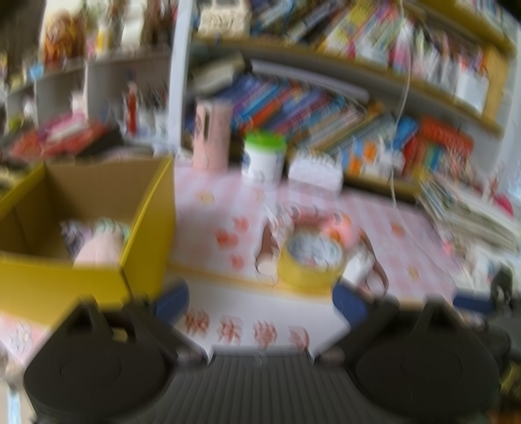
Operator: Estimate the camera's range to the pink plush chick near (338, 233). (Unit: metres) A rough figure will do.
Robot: Approximately 0.35 meters.
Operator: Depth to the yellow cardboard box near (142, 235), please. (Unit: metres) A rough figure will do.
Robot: Approximately 0.19 meters.
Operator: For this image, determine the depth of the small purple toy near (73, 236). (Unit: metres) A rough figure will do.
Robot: Approximately 0.25 meters.
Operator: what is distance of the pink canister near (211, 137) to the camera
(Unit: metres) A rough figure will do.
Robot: Approximately 0.50 meters.
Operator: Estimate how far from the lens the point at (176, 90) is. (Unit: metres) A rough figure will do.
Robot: Approximately 0.52 meters.
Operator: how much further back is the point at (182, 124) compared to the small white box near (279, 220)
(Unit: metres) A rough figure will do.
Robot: Approximately 0.17 meters.
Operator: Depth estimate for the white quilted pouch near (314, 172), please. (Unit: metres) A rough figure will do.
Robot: Approximately 0.52 meters.
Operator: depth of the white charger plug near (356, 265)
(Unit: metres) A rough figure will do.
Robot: Approximately 0.28 meters.
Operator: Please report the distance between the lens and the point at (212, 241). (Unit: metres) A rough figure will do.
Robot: Approximately 0.36 meters.
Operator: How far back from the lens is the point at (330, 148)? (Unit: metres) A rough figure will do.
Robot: Approximately 0.63 meters.
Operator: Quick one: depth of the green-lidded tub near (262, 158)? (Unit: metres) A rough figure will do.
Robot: Approximately 0.50 meters.
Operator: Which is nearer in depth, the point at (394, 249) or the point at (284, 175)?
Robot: The point at (394, 249).
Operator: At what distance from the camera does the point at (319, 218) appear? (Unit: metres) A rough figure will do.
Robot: Approximately 0.46 meters.
